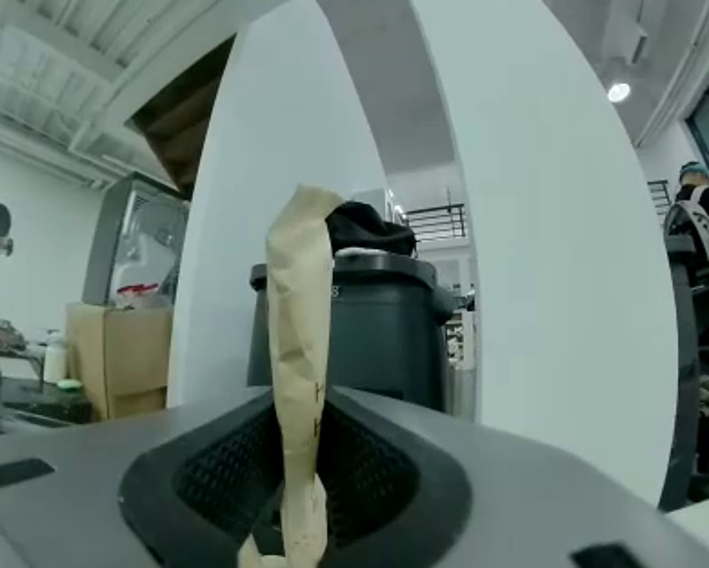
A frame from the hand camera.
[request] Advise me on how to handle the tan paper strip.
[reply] Grip it lightly and move it slowly, since thin paper can tear or crease easily.
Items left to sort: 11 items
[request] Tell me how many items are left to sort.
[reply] There are 11 items left to sort.
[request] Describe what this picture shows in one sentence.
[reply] A gripper holds a crumpled strip of tan paper in front of a dark bin with black material on top, in a white-walled indoor space with a cardboard box off to the left.
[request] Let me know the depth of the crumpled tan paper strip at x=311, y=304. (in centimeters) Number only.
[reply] 8.5
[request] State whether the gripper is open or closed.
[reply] The gripper appears closed on the item it is holding.
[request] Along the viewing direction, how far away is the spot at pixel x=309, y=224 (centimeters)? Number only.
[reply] 8.3
